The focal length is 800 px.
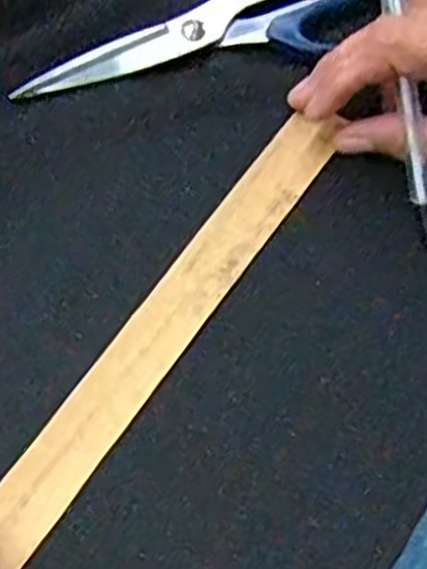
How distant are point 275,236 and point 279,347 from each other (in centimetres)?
4.7

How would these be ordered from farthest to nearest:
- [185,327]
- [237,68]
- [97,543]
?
1. [237,68]
2. [185,327]
3. [97,543]

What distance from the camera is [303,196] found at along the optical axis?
34.1cm

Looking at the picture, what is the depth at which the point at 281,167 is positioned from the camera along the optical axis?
34.5cm

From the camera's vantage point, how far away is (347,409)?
0.315 m

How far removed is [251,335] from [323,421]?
44 mm

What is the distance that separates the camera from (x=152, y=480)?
0.296 m

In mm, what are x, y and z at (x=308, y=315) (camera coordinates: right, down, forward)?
(38, 13, 329)

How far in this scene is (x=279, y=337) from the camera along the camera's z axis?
1.062 feet

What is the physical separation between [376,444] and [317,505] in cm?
3.3

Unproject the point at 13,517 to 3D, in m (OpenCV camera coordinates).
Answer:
(-0.073, 0.085, 0.282)

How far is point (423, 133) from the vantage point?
0.323m

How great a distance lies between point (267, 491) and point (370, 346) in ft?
0.238

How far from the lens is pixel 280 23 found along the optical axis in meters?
0.364

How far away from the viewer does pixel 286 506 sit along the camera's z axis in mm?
299

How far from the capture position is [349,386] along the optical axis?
1.046 feet

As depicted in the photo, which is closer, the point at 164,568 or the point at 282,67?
the point at 164,568

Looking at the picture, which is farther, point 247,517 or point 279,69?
point 279,69

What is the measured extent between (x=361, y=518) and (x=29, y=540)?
0.404 feet

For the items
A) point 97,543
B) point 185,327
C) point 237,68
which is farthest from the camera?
point 237,68

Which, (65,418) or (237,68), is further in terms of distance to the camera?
(237,68)

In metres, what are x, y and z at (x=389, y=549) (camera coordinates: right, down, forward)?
(0.065, 0.098, 0.293)
